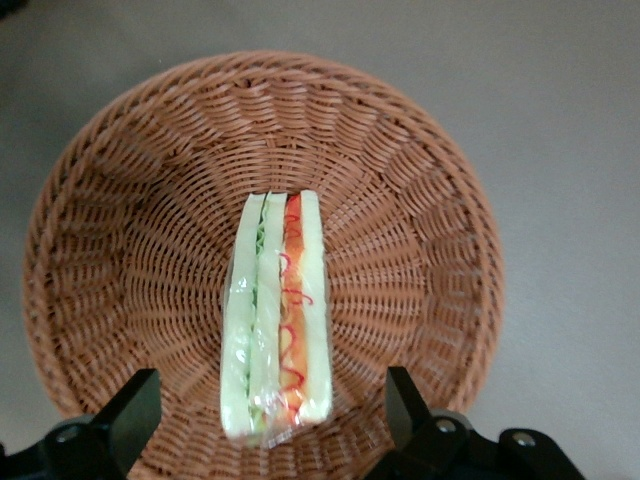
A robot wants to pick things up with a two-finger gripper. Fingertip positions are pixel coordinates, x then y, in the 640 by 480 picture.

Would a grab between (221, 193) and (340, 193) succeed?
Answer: No

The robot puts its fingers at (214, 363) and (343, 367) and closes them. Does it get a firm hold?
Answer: Yes

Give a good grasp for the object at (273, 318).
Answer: [[210, 306], [347, 303]]

